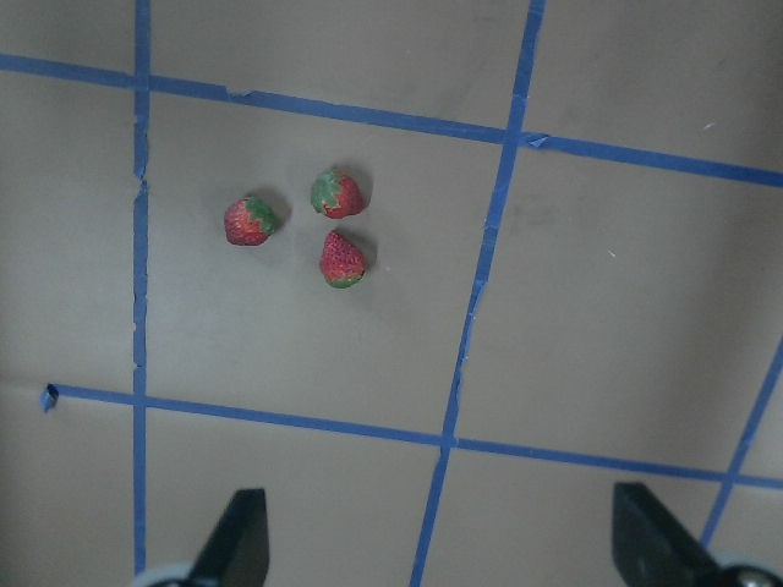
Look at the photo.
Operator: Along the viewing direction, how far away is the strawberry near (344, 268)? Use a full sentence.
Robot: The strawberry near (344, 268) is at a depth of 37.7 centimeters.
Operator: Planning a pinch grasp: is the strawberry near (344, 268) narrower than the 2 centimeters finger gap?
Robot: no
